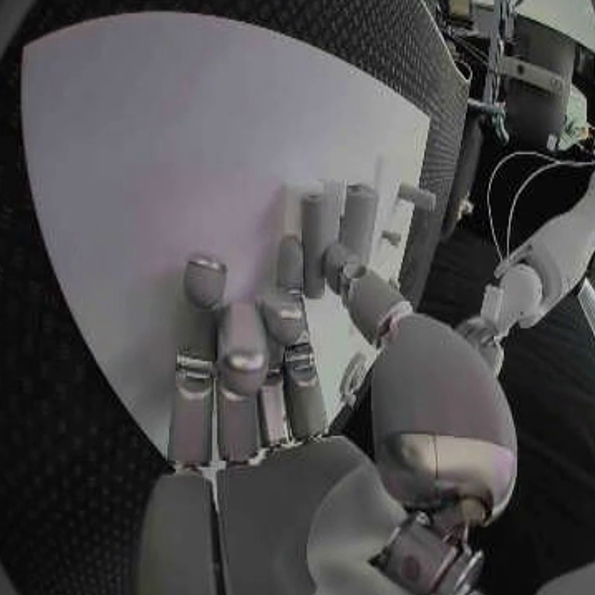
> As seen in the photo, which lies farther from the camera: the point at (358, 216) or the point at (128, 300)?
My answer is the point at (358, 216).
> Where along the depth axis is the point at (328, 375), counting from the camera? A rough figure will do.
Roughly 266 millimetres from the viewpoint.
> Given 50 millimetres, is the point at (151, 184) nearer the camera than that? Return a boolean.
false
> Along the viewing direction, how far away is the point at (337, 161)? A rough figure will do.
It's 145 millimetres away.
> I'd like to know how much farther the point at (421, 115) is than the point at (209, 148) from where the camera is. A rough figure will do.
by 140 millimetres
